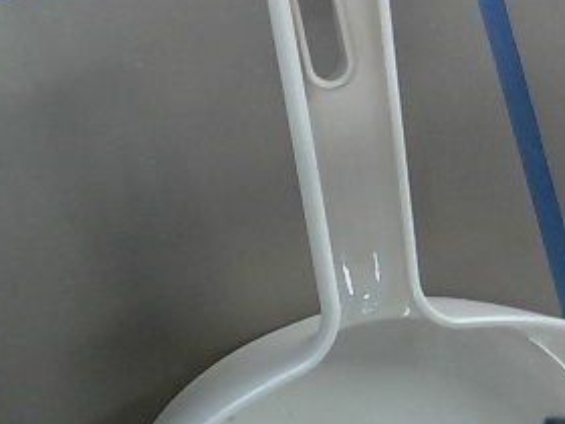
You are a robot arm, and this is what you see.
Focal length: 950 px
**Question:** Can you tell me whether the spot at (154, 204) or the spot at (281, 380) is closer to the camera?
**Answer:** The spot at (281, 380).

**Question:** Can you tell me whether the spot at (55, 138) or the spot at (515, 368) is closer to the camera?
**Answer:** The spot at (55, 138).

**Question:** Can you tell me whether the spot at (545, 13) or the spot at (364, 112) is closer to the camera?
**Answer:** The spot at (364, 112).

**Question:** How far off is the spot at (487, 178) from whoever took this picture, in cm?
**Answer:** 36.5 cm.

